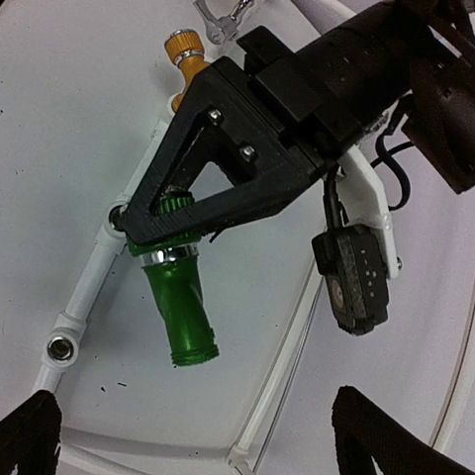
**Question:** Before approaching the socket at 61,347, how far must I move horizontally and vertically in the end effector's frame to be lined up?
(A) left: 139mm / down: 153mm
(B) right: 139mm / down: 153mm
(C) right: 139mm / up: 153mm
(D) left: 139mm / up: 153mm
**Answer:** A

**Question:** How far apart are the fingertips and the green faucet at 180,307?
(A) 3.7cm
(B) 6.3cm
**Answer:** B

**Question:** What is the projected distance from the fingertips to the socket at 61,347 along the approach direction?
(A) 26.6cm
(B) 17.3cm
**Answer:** B

